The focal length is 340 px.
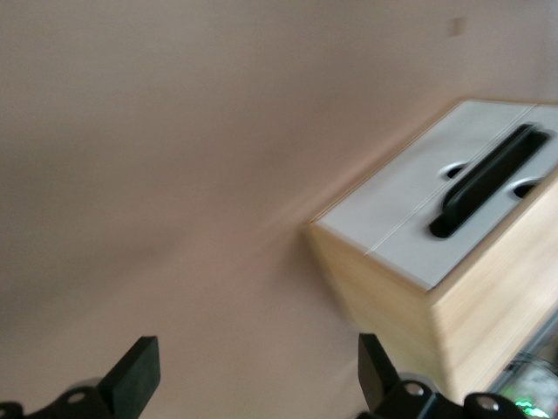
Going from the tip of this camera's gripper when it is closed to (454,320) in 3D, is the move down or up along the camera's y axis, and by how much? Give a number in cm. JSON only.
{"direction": "down", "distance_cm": 4.3}

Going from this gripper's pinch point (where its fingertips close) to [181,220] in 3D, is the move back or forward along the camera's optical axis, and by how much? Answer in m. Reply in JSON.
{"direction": "forward", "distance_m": 0.201}

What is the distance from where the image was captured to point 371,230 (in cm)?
39.8

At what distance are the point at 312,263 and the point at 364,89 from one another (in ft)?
0.809

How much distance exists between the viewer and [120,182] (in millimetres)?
320

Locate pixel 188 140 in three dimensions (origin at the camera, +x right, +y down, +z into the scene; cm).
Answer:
(-9.4, -7.4, 34.0)

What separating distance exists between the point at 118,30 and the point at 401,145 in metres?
0.392

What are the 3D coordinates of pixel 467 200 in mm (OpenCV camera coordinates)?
(197, -14, 356)

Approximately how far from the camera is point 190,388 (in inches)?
17.65

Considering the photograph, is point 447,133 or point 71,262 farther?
point 447,133

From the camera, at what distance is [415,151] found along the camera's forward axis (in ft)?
1.586

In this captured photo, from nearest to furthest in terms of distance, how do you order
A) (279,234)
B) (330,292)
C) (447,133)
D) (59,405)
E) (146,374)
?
(59,405), (146,374), (279,234), (447,133), (330,292)

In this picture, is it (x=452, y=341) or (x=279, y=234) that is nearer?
(x=452, y=341)

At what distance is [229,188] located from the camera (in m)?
0.382

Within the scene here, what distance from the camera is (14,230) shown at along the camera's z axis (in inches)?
11.35

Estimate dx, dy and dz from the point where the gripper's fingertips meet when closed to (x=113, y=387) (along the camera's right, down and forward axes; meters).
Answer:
(-0.047, -0.003, -0.050)

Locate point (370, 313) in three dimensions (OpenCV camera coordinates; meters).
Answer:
(0.122, 0.138, 0.464)

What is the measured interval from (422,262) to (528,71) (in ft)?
1.715

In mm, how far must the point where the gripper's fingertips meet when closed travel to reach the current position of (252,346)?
345

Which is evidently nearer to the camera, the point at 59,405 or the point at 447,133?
the point at 59,405

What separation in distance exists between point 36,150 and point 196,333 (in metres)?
0.268

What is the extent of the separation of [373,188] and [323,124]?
0.371 feet

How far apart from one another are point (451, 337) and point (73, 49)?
0.430 m

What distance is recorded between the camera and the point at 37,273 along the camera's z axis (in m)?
0.308

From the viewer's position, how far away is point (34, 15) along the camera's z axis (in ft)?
0.821

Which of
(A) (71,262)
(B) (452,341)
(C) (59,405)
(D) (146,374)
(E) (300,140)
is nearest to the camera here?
(C) (59,405)

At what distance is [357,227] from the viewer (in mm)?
414
